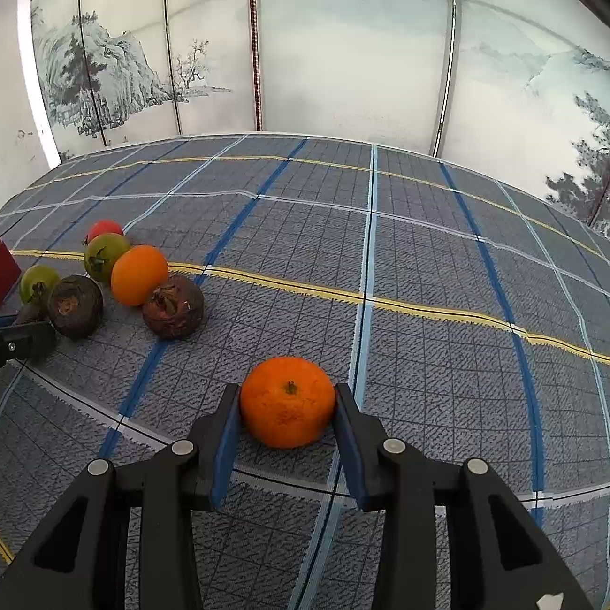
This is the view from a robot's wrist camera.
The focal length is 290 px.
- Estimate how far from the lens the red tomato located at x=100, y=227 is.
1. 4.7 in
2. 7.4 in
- 2.
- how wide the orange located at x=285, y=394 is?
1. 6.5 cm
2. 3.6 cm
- 2.
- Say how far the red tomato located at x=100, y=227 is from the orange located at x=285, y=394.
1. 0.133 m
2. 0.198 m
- 2.
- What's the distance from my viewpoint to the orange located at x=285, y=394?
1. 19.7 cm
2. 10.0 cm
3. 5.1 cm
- 2.
